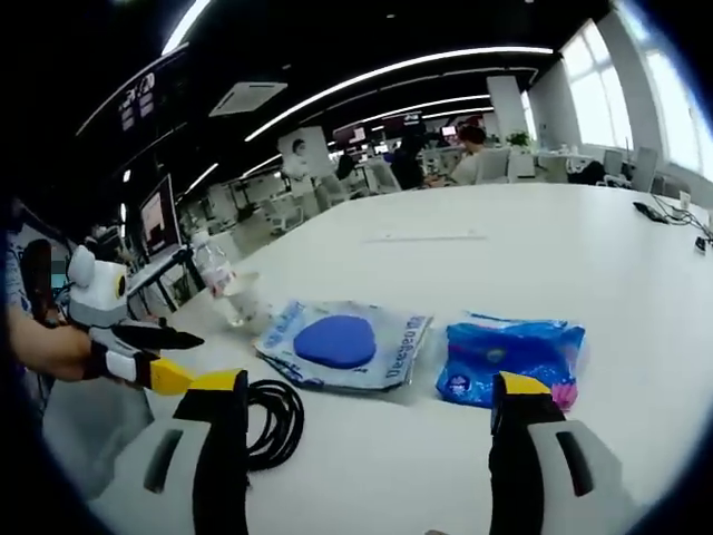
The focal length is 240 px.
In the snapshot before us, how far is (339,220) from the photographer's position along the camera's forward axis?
879 millimetres

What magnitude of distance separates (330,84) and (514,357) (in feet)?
15.124

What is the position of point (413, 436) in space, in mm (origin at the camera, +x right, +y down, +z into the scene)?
(38, 132, 152)

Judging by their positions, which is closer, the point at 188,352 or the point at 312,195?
the point at 188,352

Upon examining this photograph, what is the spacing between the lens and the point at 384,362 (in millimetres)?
217

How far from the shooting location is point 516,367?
16.4 centimetres

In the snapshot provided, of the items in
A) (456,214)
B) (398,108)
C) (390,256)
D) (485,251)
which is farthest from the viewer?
(398,108)

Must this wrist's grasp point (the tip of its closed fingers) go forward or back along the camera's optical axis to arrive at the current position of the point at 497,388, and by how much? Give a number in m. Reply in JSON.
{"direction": "back", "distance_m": 0.044}

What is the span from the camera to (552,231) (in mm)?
378

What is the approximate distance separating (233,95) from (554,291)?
3.581m

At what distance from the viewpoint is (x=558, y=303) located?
21.9 cm

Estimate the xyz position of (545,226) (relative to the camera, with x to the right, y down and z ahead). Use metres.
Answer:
(0.391, -0.099, 0.401)

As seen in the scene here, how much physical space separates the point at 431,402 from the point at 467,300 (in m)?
0.153

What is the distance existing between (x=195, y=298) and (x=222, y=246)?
1.536 metres

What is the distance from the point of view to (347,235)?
66.8 cm

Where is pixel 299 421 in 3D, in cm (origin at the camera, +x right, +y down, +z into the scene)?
(-6.3, 13.9, 18.0)

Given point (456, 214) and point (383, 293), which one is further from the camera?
point (456, 214)

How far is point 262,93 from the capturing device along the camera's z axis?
237.6 cm

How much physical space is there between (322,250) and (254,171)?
17.297 feet

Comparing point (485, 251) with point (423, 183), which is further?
point (423, 183)

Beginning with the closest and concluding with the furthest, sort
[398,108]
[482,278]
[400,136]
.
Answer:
[482,278], [400,136], [398,108]

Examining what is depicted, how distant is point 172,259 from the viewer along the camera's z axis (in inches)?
21.02

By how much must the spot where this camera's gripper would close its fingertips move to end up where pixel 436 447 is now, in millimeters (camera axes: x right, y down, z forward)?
(42, 79, 10)

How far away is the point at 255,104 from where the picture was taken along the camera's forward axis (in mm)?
2643

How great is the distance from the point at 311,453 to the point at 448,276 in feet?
0.976

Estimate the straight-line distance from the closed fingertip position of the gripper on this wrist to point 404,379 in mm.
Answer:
67

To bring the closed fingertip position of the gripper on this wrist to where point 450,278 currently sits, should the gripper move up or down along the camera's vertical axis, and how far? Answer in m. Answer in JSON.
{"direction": "up", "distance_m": 0.046}
